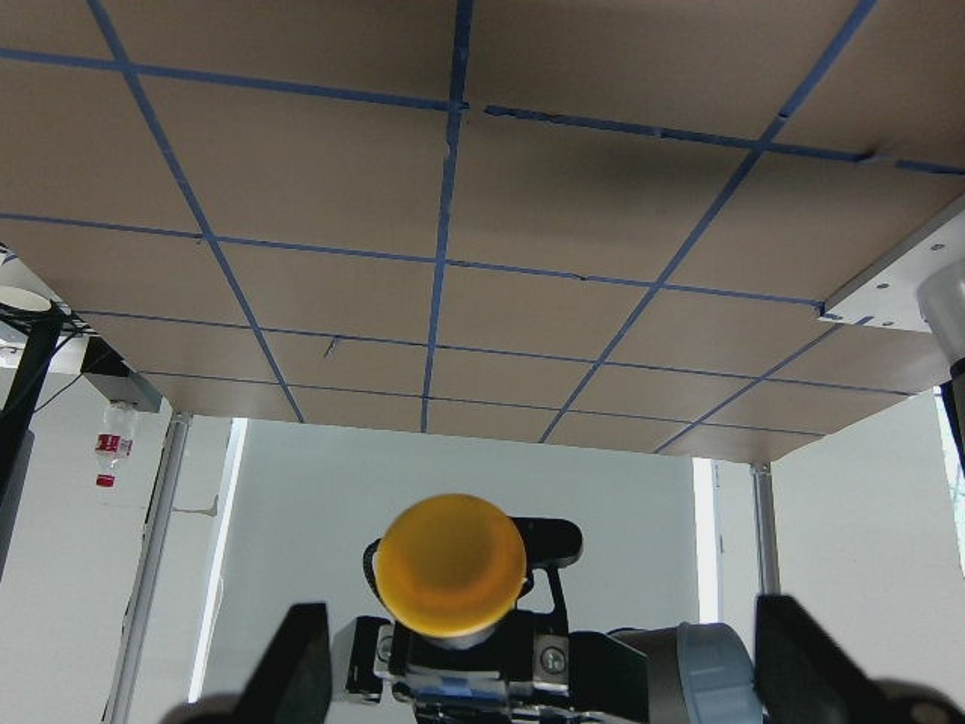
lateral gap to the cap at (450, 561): Left 2 centimeters.
